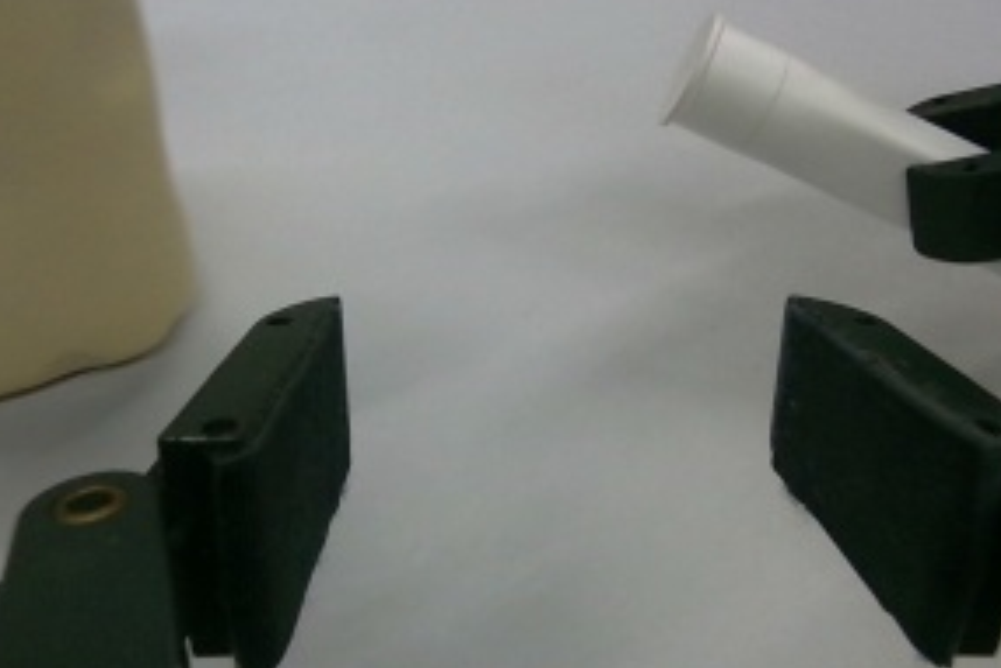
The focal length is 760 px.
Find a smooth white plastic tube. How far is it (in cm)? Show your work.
Position in the image: (754, 99)
Edge pixels: (685, 66), (900, 175)
Size in the image = sqrt((900 - 685)^2 + (175 - 66)^2) = 241 px
True size: about 5.4 cm
Distance from the camera = focal length * true size / size in the image = 760 * 5.4 / 241 = 17.0 cm
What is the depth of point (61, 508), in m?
0.07
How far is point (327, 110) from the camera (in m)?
0.26
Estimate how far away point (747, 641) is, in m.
0.15
